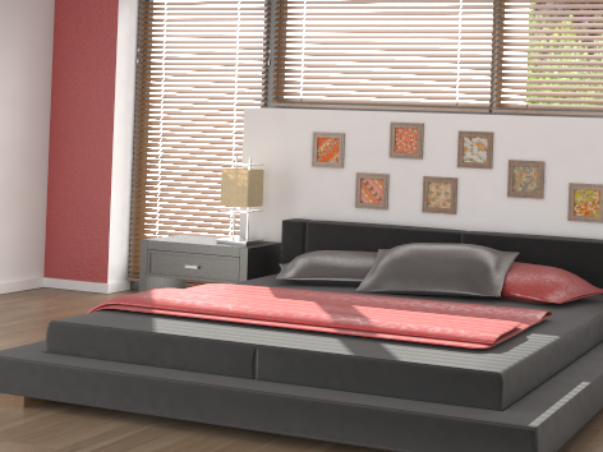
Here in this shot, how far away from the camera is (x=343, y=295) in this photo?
202 inches

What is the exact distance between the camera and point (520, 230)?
19.7ft

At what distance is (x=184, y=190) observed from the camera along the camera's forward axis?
7.32 m

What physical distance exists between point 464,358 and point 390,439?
42 cm

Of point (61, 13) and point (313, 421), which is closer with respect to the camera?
point (313, 421)

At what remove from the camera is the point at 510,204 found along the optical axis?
6029 mm

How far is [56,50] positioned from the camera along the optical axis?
7505 mm

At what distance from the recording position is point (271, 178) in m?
6.71

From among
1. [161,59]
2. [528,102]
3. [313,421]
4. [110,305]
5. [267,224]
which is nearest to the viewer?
[313,421]

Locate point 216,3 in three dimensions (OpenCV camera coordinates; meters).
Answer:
(-0.53, -1.40, 7.14)

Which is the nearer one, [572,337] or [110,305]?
[572,337]

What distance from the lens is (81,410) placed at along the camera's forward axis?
4.44 m

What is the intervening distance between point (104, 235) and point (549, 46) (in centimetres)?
308

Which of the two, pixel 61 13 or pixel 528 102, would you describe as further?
pixel 61 13

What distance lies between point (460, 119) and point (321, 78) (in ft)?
3.47

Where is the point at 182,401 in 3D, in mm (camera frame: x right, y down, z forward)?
(-409, 608, 4103)

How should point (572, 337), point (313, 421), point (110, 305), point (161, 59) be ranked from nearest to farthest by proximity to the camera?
point (313, 421)
point (572, 337)
point (110, 305)
point (161, 59)

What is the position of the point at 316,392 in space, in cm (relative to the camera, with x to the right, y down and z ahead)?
(5, 56, 395)

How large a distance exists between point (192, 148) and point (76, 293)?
3.81 ft

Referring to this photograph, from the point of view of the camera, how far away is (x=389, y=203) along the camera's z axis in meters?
6.36

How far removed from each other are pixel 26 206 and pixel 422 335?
393cm

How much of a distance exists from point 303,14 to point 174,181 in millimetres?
1411

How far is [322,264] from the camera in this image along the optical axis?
572 centimetres
